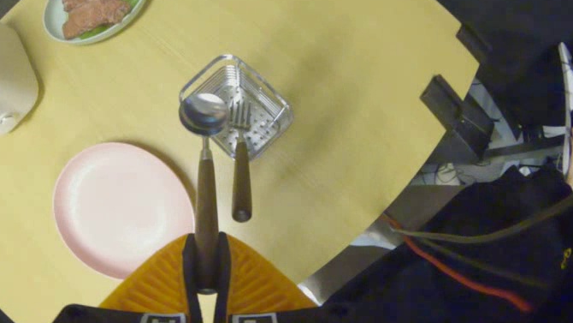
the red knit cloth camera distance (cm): Not in the image.
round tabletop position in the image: (x=342, y=32)
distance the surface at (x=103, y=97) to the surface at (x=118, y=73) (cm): 5
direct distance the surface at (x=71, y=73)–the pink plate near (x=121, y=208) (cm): 24
